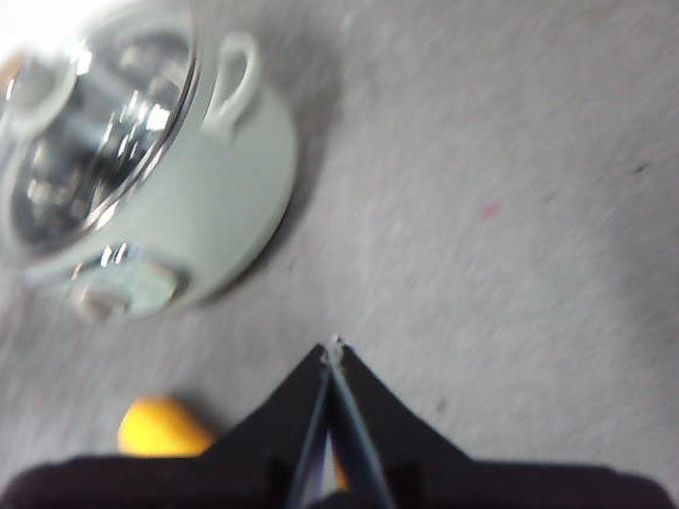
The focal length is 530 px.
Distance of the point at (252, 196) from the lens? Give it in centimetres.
39.2
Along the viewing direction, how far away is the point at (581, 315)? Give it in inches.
11.9
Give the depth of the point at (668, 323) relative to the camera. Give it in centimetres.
27.9
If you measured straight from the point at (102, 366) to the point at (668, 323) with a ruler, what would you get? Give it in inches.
17.6
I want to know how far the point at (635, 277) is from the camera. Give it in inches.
11.7
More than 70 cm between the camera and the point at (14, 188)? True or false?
false
